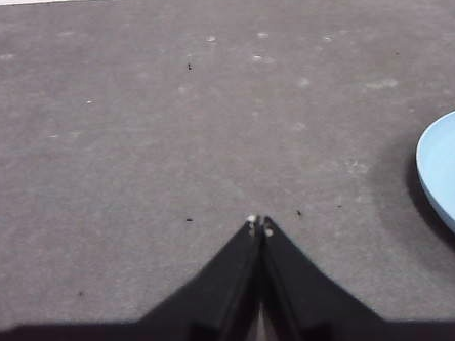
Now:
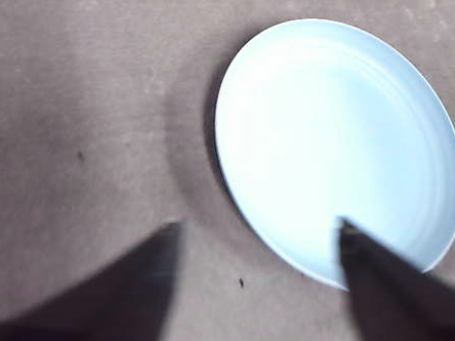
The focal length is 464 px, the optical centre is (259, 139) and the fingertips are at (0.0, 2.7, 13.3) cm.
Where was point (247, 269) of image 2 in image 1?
out of view
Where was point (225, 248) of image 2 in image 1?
out of view
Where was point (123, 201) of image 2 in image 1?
[341, 245]
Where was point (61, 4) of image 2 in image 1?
[280, 129]
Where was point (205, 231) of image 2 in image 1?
[432, 274]
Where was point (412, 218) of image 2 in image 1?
out of view
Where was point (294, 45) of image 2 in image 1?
out of view
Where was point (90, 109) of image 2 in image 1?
[305, 184]
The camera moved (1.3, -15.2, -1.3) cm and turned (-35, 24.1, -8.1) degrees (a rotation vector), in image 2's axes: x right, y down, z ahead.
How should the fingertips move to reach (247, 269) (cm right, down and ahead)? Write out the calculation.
Same point in image 1: out of view, so can't triangulate
Estimated depth ≈ 29.6 cm
Right of the camera = (x - centre x) × depth / focal length = (247 - 259) × 29.6 / 464 = -0.8 cm
Down from the camera = (y - centre y) × depth / focal length = (269 - 139) × 29.6 / 464 = 8.3 cm
Offset = (right, down, depth) - fingertips = (-0.8, 8.3, 29.6) - (0.0, 2.7, 13.3) = (-0.8, 5.6, 16.3) cm
Would the fingertips close on that exact spot? no
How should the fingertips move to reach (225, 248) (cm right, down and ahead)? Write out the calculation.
Same point in image 1: out of view, so can't triangulate
Estimated depth ≈ 29.6 cm
Right of the camera = (x - centre x) × depth / focal length = (225 - 259) × 29.6 / 464 = -2.2 cm
Down from the camera = (y - centre y) × depth / focal length = (248 - 139) × 29.6 / 464 = 7.0 cm
Offset = (right, down, depth) - fingertips = (-2.2, 7.0, 29.6) - (0.0, 2.7, 13.3) = (-2.2, 4.3, 16.3) cm
Would the fingertips close on that exact spot? no
